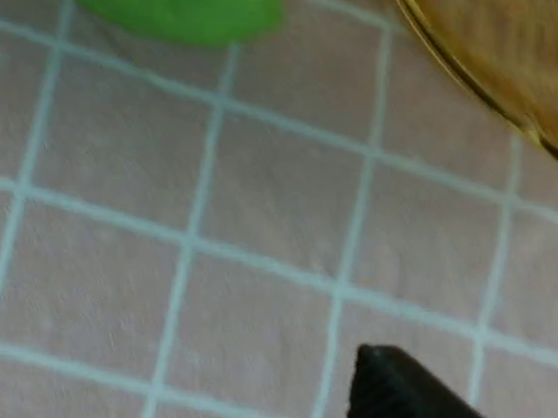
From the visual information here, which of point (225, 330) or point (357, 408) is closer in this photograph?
point (357, 408)

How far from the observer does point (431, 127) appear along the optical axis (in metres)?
0.280

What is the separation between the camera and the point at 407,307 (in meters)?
0.272

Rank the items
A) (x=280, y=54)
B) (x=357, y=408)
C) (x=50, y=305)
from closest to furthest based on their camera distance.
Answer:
1. (x=357, y=408)
2. (x=50, y=305)
3. (x=280, y=54)

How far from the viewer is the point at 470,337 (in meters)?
0.280

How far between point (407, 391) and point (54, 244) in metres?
0.146

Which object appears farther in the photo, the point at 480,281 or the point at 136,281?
the point at 480,281

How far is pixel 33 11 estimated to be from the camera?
0.757 feet

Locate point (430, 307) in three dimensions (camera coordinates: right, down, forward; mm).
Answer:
(45, 29, 275)

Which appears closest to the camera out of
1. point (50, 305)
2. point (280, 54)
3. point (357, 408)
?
point (357, 408)

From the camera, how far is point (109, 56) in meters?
0.239

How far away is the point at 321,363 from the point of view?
259mm

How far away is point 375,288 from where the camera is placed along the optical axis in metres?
0.268

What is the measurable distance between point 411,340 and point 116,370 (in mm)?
90

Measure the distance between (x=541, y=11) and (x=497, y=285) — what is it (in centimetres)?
9.0

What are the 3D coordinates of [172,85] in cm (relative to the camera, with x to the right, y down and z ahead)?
(-2.9, -3.5, 24.6)

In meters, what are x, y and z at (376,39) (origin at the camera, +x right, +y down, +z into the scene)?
(0.029, -0.051, 0.274)

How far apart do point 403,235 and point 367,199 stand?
16 mm

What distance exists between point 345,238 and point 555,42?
0.099 meters

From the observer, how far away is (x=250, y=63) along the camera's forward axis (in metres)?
0.256

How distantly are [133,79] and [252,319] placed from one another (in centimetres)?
7.5

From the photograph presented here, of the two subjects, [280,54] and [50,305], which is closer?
[50,305]

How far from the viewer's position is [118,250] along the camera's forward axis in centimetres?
23.6
